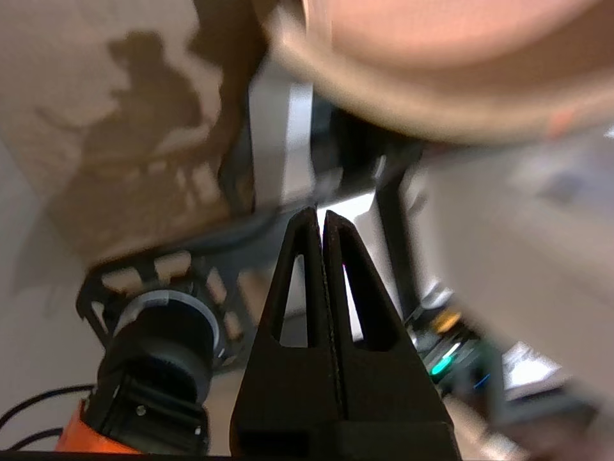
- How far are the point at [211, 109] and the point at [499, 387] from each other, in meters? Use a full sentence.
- The segment joining the point at [211, 109] and the point at [499, 387] has a length of 0.67 m.
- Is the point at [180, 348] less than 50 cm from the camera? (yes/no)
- Yes.
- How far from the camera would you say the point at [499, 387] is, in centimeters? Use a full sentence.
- The point at [499, 387] appears at a camera distance of 43 cm.
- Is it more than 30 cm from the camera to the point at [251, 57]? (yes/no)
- Yes.
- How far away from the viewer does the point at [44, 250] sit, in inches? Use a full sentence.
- Looking through the camera, the point at [44, 250] is about 34 in away.
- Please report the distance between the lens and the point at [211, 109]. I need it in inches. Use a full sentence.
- From where the picture was taken, the point at [211, 109] is about 32 in away.
